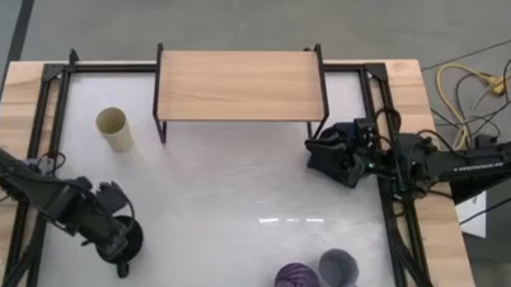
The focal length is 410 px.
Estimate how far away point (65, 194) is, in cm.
69.2
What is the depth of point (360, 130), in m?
0.811
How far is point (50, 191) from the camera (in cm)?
68.6
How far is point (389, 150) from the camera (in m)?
0.811
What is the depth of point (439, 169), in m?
0.827
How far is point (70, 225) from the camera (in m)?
0.715
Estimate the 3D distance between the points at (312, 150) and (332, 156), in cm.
4.3
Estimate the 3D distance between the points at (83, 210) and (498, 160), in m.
0.804
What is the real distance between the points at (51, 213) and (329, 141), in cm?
56.8
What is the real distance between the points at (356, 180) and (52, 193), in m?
0.557
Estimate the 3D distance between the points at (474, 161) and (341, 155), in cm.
26.8
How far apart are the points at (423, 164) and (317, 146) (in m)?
0.226
